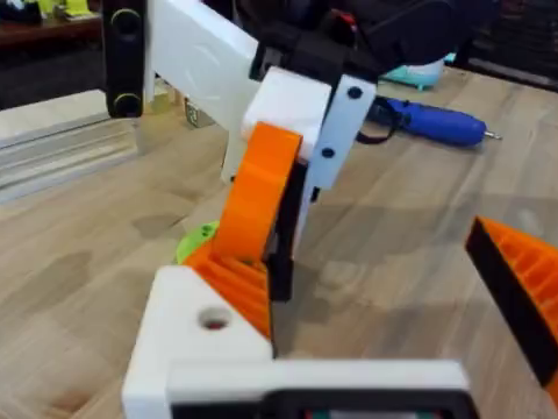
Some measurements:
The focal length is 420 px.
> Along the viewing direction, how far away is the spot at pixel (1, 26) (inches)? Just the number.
50.3
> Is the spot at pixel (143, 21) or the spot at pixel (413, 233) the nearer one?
spot at pixel (143, 21)
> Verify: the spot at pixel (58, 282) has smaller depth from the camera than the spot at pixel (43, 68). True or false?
True.
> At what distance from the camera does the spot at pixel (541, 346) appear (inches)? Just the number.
4.8
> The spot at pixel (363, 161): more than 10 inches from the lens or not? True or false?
True.
